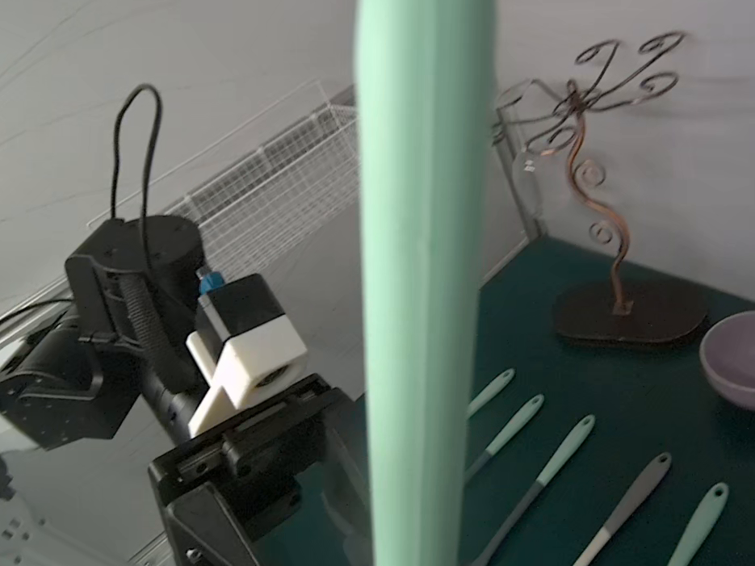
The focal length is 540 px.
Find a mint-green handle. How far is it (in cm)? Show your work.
Location: (584, 427)
Endpoints: (540, 483), (593, 415)
Apparent span = √((593 - 540)² + (483 - 415)²) = 86 px
Real span ≈ 11.0 cm
Depth = focal length × real span / apparent span = 540 × 11.0 / 86 = 69.1 cm
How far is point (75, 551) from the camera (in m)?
0.503
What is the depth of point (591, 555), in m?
0.583
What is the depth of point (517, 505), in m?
0.668
